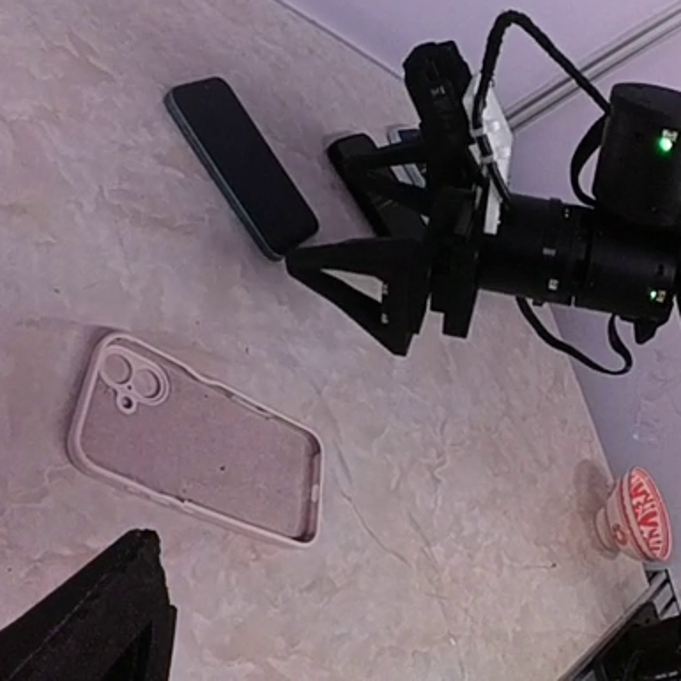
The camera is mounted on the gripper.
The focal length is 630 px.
**State the distance between the gripper fingertips and the phone at (204, 107). A rough figure will do.**
401mm

**From the fingertips, how far forward (along the gripper axis) is the case at (161, 432)? A rough figure will do.**
160mm

**Sideways move to line up with the case at (161, 432), please. A rough figure will do.**
Left 132mm

